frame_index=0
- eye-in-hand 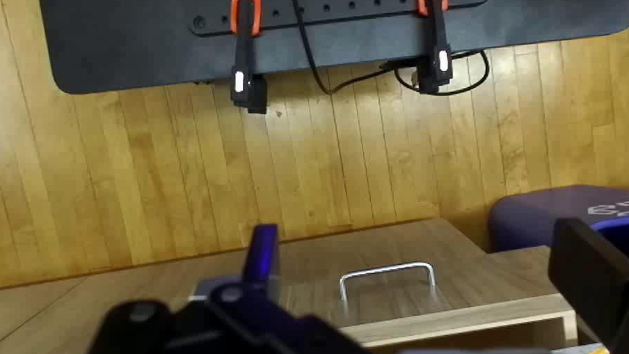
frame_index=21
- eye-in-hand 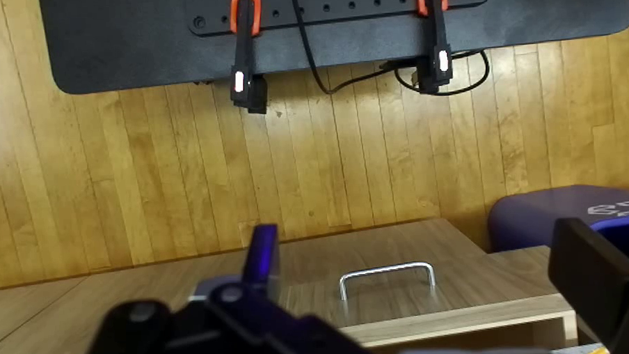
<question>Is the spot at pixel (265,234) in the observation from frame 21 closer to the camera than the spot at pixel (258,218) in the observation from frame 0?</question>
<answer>Yes</answer>
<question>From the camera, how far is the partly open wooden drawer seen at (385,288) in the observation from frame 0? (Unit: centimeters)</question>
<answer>63.0 cm</answer>
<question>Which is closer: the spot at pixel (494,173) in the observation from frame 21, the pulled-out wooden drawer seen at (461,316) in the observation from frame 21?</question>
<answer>The pulled-out wooden drawer seen at (461,316) in the observation from frame 21</answer>
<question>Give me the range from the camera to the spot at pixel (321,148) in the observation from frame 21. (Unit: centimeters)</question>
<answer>128.6 cm</answer>
